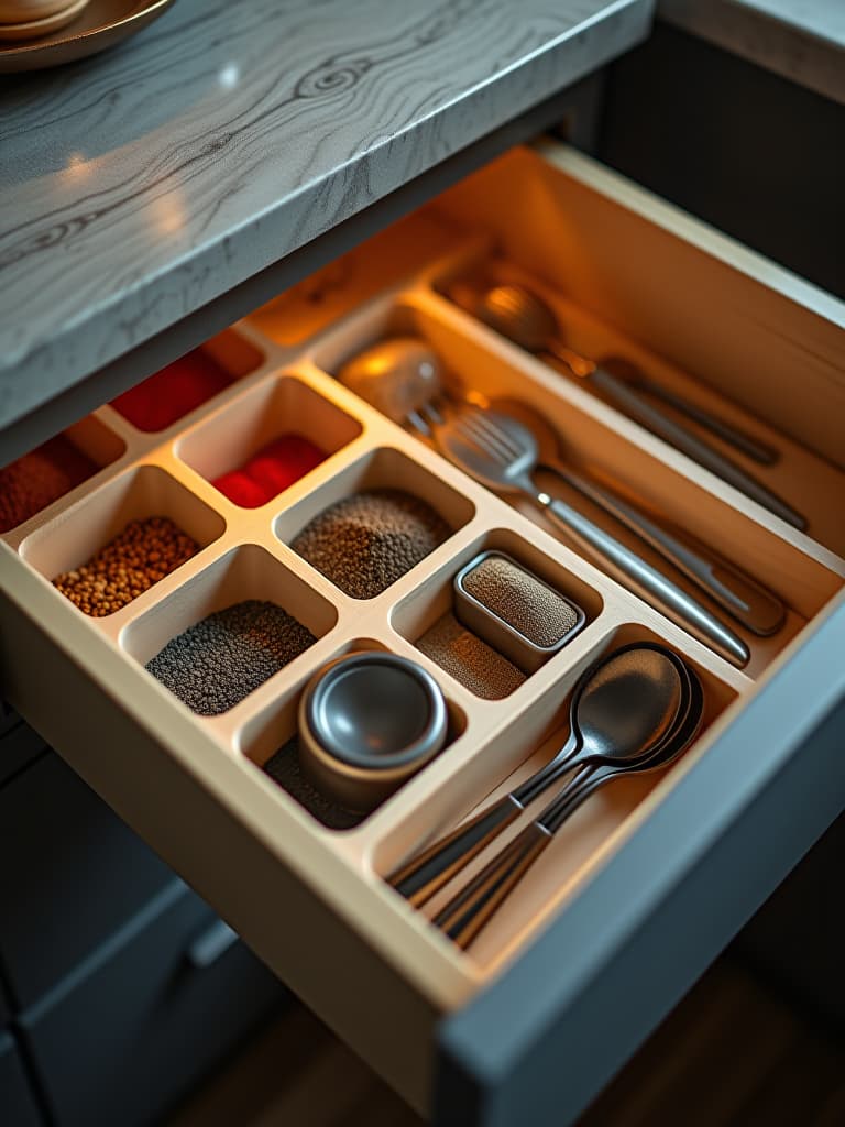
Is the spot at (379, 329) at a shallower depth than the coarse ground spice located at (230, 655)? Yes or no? no
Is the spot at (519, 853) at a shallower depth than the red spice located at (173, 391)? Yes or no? yes
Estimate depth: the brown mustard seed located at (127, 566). 80.0 centimetres
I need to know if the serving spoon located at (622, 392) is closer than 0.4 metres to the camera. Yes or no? no
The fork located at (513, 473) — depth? 84.8 centimetres
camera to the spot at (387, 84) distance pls 81.0 centimetres
